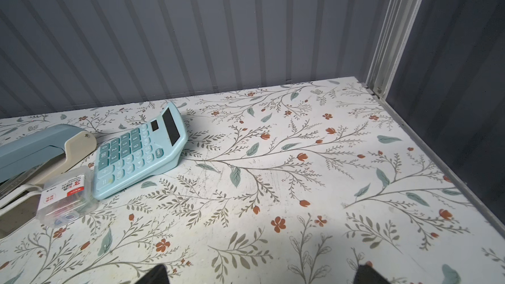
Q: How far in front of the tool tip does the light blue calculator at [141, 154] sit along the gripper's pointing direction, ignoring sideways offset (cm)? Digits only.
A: 19.2
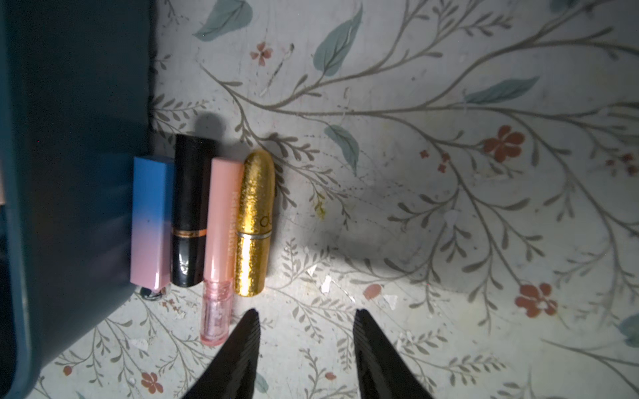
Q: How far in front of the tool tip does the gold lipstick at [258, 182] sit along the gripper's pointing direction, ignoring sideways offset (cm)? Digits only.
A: 4.0
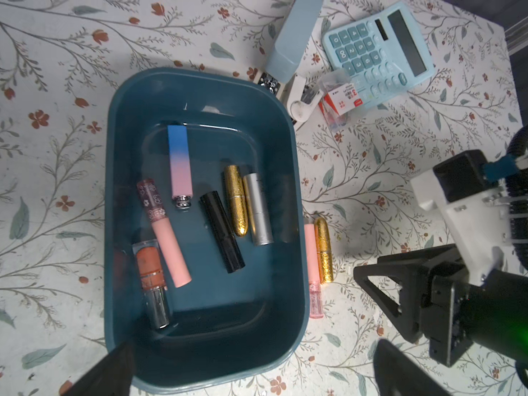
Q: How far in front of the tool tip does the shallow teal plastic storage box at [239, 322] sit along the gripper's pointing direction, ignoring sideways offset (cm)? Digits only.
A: 12.0
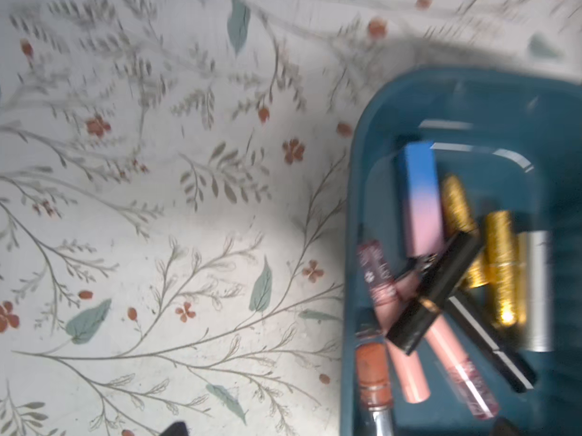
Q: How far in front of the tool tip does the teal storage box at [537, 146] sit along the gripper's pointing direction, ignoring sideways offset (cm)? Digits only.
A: 16.1
